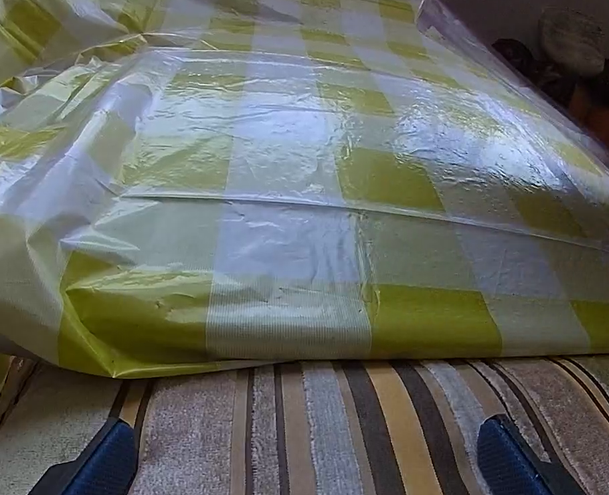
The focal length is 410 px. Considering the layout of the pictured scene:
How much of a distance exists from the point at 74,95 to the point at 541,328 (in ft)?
1.070

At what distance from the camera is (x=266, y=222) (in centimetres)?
18.1

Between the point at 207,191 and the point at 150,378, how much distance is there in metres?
0.095

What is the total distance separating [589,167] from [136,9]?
0.531m

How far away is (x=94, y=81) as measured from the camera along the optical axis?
0.907 ft

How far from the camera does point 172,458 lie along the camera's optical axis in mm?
102

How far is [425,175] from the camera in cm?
23.7

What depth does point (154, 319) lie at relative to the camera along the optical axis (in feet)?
0.437

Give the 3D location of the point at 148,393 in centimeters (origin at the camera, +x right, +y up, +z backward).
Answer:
(-5.2, -4.7, -12.3)

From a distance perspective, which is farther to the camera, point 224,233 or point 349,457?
point 224,233

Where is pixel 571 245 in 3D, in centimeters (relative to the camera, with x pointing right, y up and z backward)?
(16.4, 0.7, -21.7)

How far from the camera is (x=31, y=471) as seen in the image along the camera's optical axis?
9.2 cm

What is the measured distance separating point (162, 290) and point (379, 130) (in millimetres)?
192

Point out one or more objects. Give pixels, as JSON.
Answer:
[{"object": "fruits", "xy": [599, 85]}]

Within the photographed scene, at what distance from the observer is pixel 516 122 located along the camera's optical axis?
366 mm

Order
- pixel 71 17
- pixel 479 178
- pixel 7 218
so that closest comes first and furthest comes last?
pixel 7 218
pixel 479 178
pixel 71 17

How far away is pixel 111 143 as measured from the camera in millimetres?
200

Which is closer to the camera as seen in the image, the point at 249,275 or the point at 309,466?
the point at 309,466
